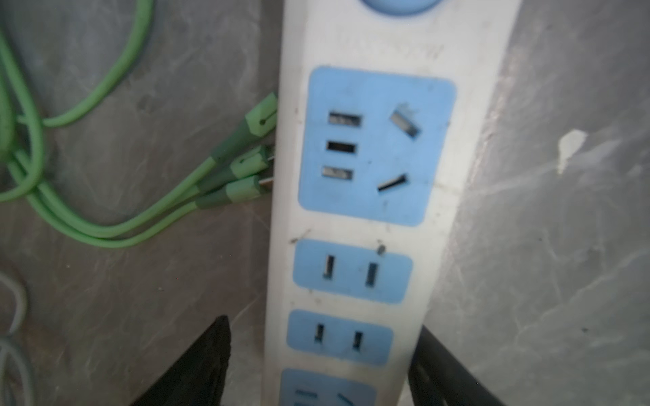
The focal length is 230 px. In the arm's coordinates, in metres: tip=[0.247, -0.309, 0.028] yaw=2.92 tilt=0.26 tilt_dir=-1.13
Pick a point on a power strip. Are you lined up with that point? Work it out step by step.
Power strip: at (387, 79)
Spot straight below the gripper: (314, 330)
Gap right in the picture: about 0.021 m
Gap up in the picture: about 0.085 m
Picture right, in the arm's axes = (cos(yaw), sin(yaw)) = (cos(2.92), sin(2.92)) = (-0.976, 0.220)
Picture up, in the arm's axes = (-sin(yaw), cos(yaw)) = (-0.220, -0.976)
Move = gap right * picture right + gap up * picture up = 0.021 * (-0.976, 0.220) + 0.085 * (-0.220, -0.976) = (-0.039, -0.078) m
Target = tip + move = (0.247, -0.309) + (-0.039, -0.078) = (0.208, -0.387) m
Distance to move = sqrt((-0.039)^2 + (-0.078)^2) = 0.087 m
Lined up (within 0.02 m)? 0.087 >= 0.02, so no
